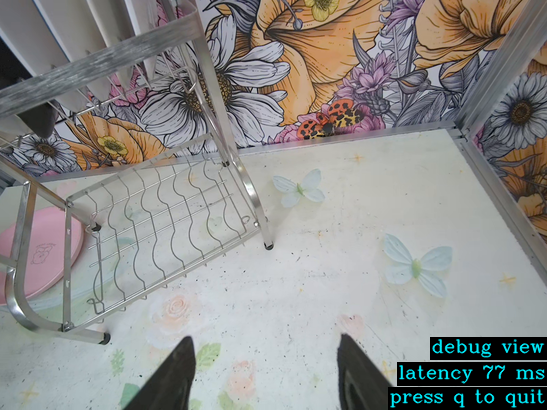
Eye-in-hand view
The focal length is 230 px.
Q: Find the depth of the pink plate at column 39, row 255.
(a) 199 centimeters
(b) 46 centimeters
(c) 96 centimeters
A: b
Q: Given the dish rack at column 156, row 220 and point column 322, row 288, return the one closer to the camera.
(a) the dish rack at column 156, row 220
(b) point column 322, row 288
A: b
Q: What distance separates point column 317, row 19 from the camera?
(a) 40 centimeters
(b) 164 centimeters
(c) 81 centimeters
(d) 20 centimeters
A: a
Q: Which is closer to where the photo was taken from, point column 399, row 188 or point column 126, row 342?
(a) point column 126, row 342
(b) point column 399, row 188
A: a
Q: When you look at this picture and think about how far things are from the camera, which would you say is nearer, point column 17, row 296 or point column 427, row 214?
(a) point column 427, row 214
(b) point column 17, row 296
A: b
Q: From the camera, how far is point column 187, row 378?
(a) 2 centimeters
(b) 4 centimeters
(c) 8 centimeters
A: c
